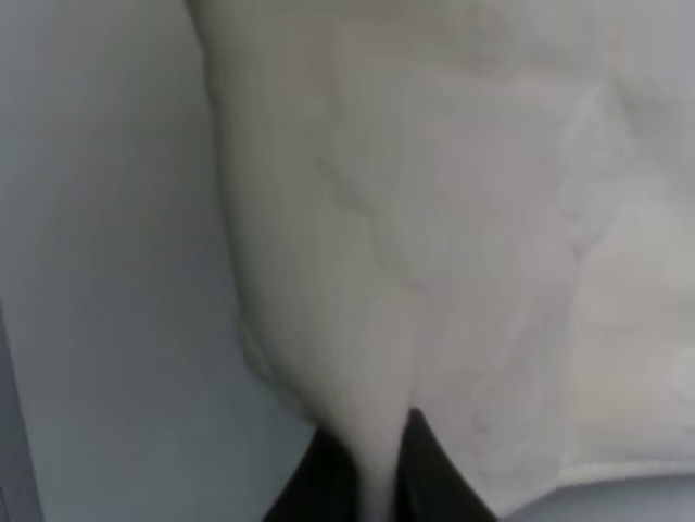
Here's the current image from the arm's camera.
Q1. How much distance separates the camera from the surface at <146, 256>? I need it in metres. Round it. Answer in a sentence.
A1. From the lens, the surface at <146, 256> is about 0.18 m away.

Q2. Estimate the camera's range to the surface at <43, 312>. I need it in metres. Round it. Answer in a sentence.
A2. From the viewpoint of this photo, the surface at <43, 312> is 0.19 m away.

Q3. Estimate how far from the lens the surface at <22, 116> is. I need it in metres. Round it. Answer in a sentence.
A3. The camera's distance to the surface at <22, 116> comes out to 0.18 m.

Q4. Estimate the distance from the camera to the surface at <88, 210>. I need it in metres. Round it. Answer in a sentence.
A4. The depth at the surface at <88, 210> is 0.18 m.

Q5. the depth at the surface at <109, 91>? I need it in metres. Round it. Answer in a sentence.
A5. In this image, the depth of the surface at <109, 91> is roughly 0.17 m.

Q6. From this vantage point, how far off is the surface at <113, 372>? I need it in metres. Round it. Answer in a sentence.
A6. From the look of it, the surface at <113, 372> is 0.19 m from the camera.

Q7. Camera distance of the surface at <47, 161>? I need it in metres. Round it. Answer in a sentence.
A7. The z-distance from the camera to the surface at <47, 161> is 0.18 m.

